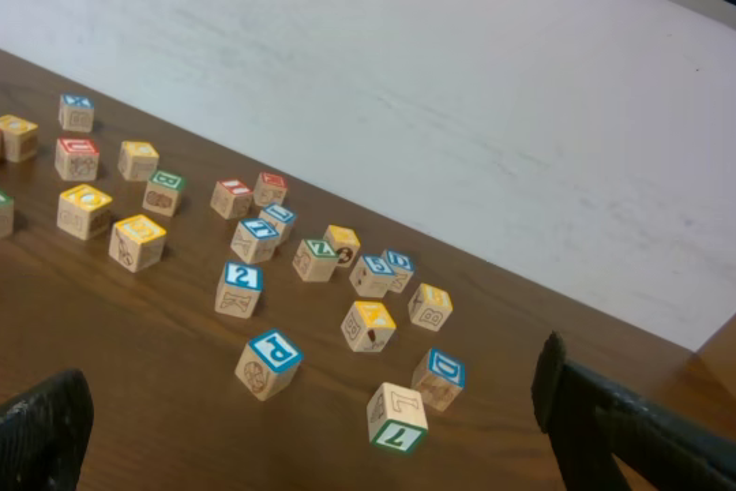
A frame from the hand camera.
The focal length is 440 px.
**State whether the cube @ (271, 359) appears left or right of the gripper.
[1] right
[2] left**
2

**How much approach distance remains between the fingertips and the cube @ (271, 359)?
[1] 0.046 metres
[2] 0.025 metres
[3] 0.159 metres
[4] 0.086 metres**
3

